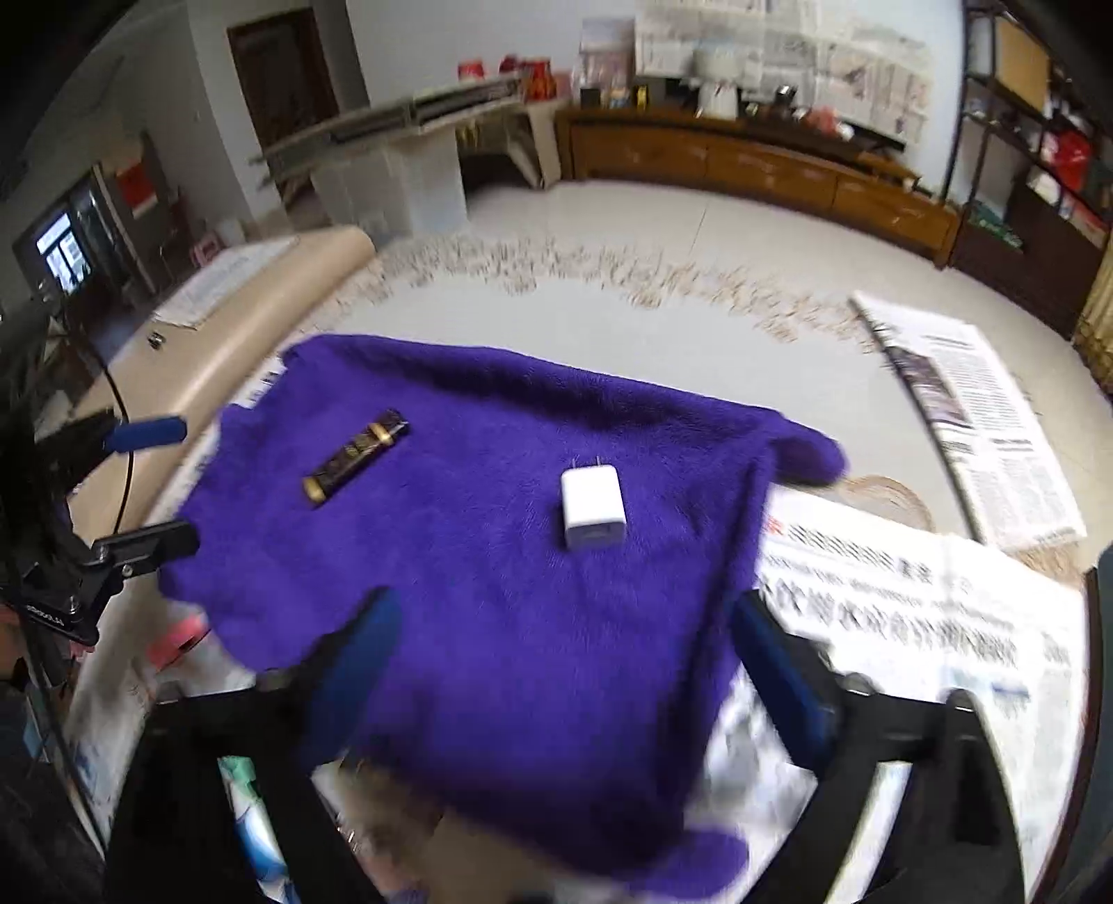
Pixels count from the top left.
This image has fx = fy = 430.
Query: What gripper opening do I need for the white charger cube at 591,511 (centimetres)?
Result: Around 2.7 centimetres
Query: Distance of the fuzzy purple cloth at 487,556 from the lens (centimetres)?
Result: Around 20.3 centimetres
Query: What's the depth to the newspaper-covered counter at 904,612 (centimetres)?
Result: Around 16.3 centimetres
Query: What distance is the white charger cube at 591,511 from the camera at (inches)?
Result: Around 7.3 inches
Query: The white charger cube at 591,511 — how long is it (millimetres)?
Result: Around 37 millimetres
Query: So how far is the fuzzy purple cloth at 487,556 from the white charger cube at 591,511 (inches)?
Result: Around 2.3 inches
